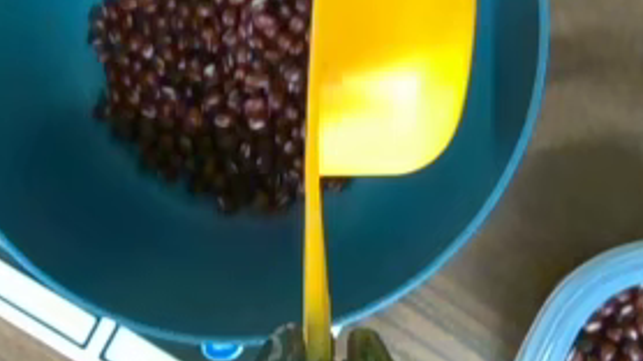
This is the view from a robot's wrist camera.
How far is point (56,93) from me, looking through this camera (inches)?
It's 10 in away.

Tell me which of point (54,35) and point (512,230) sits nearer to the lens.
Point (54,35).

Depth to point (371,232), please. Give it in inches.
Approximately 9 in.

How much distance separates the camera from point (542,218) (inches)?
Roughly 12 in.

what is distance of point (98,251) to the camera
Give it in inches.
Roughly 9 in.

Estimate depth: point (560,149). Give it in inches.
Somewhere near 12 in.

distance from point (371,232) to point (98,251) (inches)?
roughly 3 in

